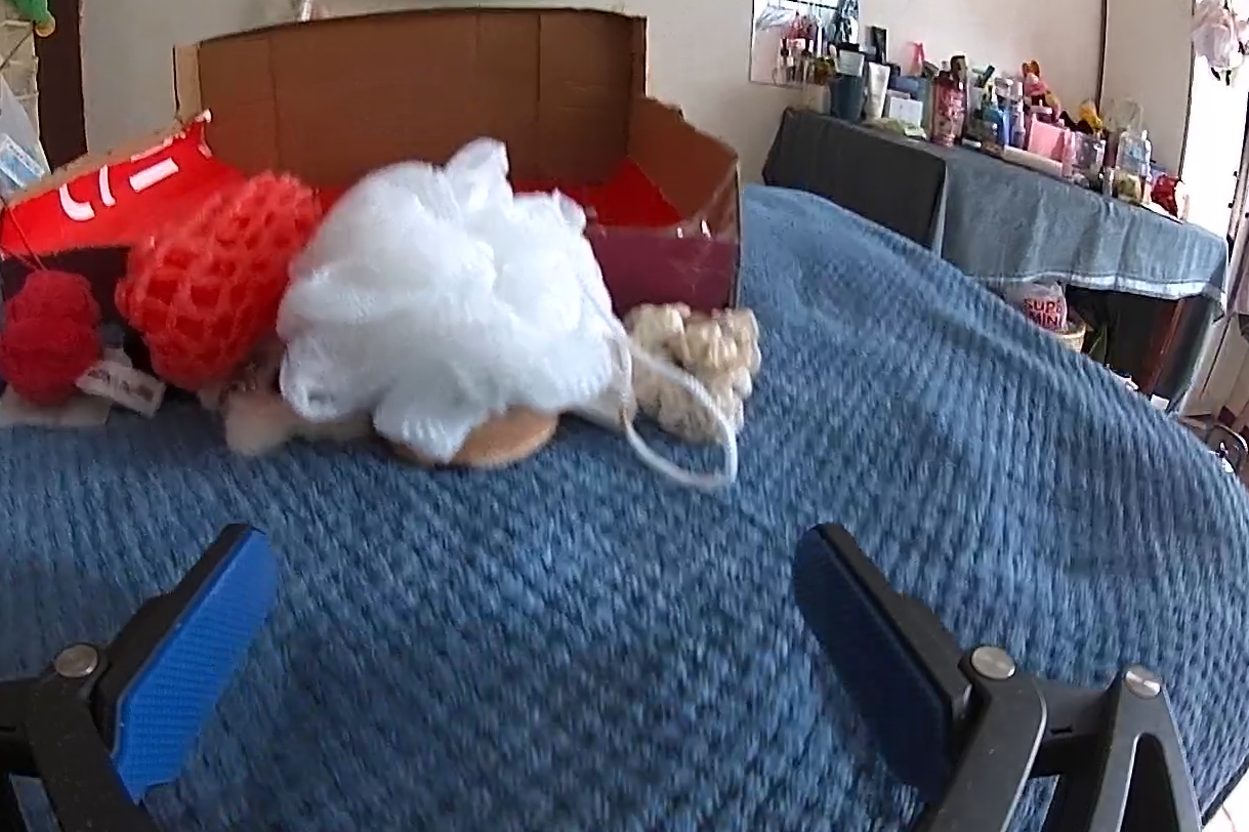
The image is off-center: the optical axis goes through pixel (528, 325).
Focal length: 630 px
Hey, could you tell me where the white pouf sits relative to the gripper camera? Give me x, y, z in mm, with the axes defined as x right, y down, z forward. (-19, -12, 140)
